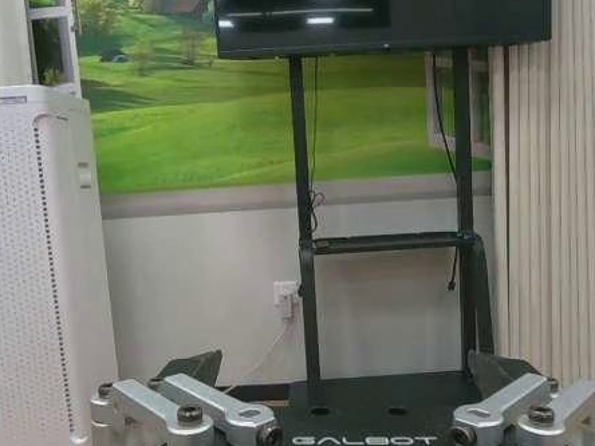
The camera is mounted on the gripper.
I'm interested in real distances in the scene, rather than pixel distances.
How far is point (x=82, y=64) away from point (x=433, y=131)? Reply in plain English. Going straight from point (x=82, y=64) to point (x=433, y=131) covers 1.20 meters.
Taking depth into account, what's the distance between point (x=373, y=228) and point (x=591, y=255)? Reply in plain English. From point (x=373, y=228) to point (x=591, y=255) it is 0.71 meters.
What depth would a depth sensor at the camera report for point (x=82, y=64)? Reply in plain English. Seen from the camera, point (x=82, y=64) lies at a depth of 1.81 meters.
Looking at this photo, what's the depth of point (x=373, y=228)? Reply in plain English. The image puts point (x=373, y=228) at a depth of 1.81 meters.
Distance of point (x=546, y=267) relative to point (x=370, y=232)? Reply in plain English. The direct distance between point (x=370, y=232) and point (x=546, y=267) works out to 0.58 meters.
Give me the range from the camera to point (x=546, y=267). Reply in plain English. Point (x=546, y=267) appears at a camera distance of 1.65 meters.
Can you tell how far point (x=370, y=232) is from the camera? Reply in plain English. Judging by eye, point (x=370, y=232) is 1.81 meters from the camera.
